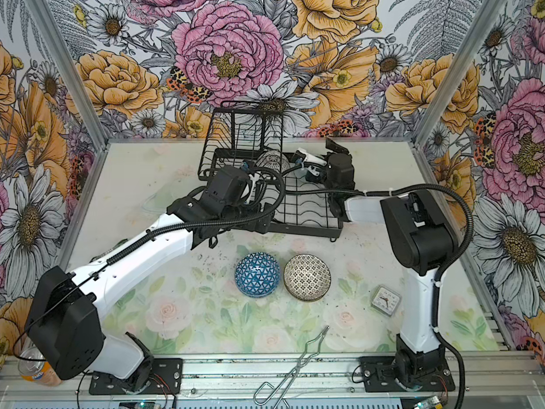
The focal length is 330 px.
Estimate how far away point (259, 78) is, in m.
1.082
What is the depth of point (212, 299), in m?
0.869
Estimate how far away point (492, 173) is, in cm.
91.8
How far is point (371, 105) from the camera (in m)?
1.167
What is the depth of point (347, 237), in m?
0.987
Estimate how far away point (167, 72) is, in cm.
106.3
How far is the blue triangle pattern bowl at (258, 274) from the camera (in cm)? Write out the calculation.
Opposite edges: (241, 290), (274, 257)
Physical size ≈ 11.9 cm
Size in pixels = √((274 − 241)² + (290 − 257)²) = 47 px
Distance = focal length × physical size / size in pixels = 330 × 11.9 / 47 = 83.6 cm
